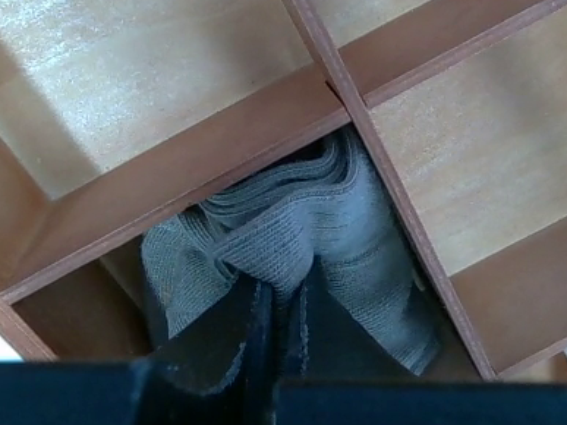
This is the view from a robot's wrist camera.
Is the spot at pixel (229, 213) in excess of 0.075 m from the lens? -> Yep
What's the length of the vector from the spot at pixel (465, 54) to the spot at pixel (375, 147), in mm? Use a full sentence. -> The segment joining the spot at pixel (465, 54) and the spot at pixel (375, 147) has a length of 26 mm.
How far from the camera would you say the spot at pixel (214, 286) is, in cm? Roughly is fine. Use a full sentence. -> The range from the camera to the spot at pixel (214, 286) is 12 cm.
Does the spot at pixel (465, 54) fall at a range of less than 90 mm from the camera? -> Nope
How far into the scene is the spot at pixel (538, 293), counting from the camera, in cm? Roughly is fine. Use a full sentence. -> The depth of the spot at pixel (538, 293) is 16 cm.
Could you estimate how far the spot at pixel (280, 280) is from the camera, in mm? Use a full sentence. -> Looking through the camera, the spot at pixel (280, 280) is about 118 mm away.
